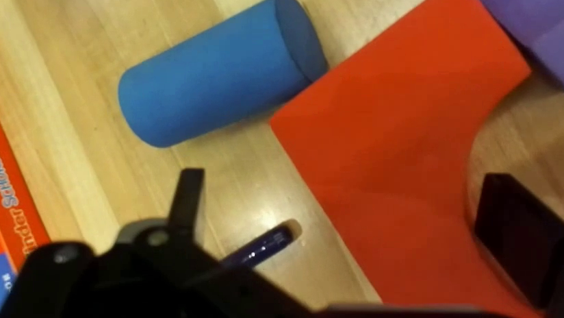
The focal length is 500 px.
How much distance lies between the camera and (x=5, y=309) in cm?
8.8

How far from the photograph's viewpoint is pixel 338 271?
0.216 metres

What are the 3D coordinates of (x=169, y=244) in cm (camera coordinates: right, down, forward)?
(-2.5, 1.9, 11.1)

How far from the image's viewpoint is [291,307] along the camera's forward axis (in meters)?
0.087

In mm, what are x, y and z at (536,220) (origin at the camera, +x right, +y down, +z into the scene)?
(65, 16, 134)

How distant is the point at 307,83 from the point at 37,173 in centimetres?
17.4

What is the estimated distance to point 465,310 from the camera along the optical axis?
0.099m

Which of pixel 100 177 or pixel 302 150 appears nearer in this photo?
pixel 302 150

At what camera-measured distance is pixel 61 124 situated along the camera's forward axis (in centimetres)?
26.0

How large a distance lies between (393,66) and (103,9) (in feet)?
0.514

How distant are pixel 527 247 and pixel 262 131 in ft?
0.376

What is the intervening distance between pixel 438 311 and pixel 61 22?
0.763ft

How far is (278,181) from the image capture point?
0.723 feet

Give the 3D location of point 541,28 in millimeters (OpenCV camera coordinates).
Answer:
(72, -36, 143)

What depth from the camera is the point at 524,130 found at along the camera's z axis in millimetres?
179

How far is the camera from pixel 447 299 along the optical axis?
162mm

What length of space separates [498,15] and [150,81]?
0.124 m

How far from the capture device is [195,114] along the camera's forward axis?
0.629 ft

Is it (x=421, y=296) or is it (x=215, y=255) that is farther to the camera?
(x=215, y=255)

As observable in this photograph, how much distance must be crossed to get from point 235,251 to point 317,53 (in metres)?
0.095

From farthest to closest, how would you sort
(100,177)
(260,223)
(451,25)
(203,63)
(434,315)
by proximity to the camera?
(100,177)
(260,223)
(203,63)
(451,25)
(434,315)

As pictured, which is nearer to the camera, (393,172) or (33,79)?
(393,172)

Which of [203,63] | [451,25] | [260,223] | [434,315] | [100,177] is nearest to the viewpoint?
[434,315]
